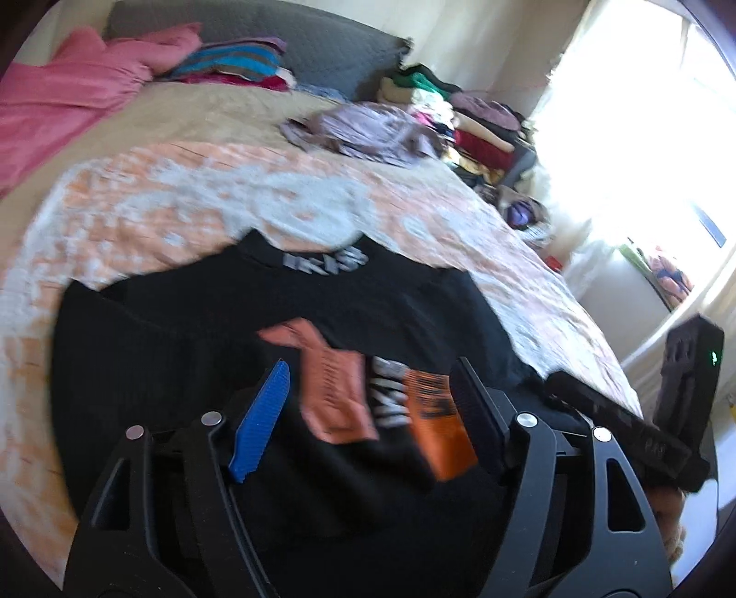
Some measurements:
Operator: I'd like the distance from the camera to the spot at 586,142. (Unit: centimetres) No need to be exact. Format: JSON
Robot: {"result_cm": 119}
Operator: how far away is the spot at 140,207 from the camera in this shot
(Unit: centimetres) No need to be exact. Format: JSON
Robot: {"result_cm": 23}
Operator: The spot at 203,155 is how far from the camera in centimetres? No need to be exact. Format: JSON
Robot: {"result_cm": 34}
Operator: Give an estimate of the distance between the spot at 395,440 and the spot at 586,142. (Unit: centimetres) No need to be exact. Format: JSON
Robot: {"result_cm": 201}
